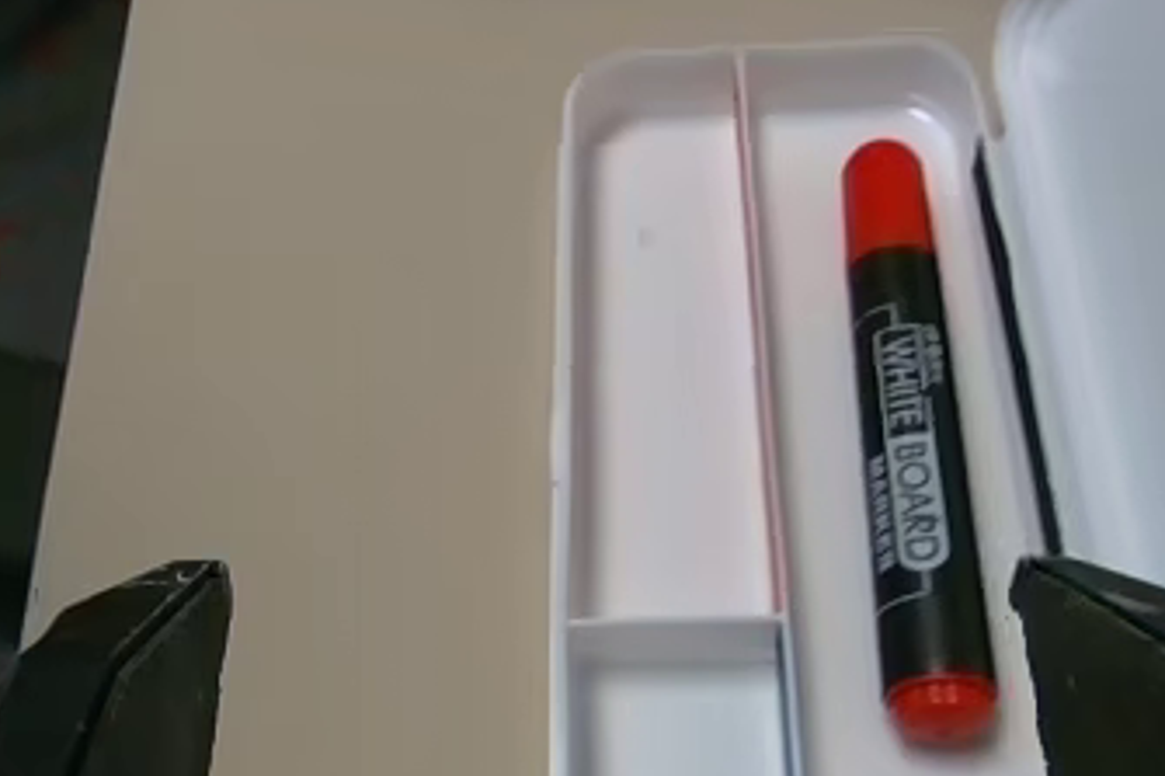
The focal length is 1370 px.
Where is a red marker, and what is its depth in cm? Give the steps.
Location: (933, 635)
Endpoints: (864, 449), (957, 437)
Size in pixels = sqrt((957 - 864)**2 + (449 - 437)**2) = 94 px
True size ~ 1.5 cm
Distance = focal length * true size / size in pixels = 1370 * 1.5 / 94 = 21.9 cm
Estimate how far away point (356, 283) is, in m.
0.282
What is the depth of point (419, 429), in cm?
26.3
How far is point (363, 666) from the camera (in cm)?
23.9
